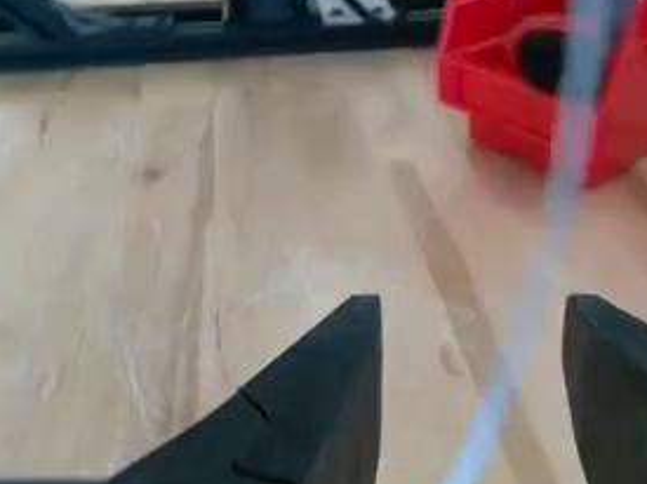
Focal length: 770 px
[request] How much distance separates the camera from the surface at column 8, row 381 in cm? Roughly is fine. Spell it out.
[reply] twenty-seven centimetres
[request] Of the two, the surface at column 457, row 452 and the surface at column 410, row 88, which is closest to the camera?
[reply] the surface at column 457, row 452
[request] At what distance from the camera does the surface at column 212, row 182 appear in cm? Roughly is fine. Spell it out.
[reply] thirty-eight centimetres
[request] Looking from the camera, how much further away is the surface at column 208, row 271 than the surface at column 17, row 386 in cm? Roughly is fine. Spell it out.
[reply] five centimetres
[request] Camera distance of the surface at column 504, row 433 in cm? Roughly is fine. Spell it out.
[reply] twenty-four centimetres
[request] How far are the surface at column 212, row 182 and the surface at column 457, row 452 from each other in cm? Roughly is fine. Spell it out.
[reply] nineteen centimetres
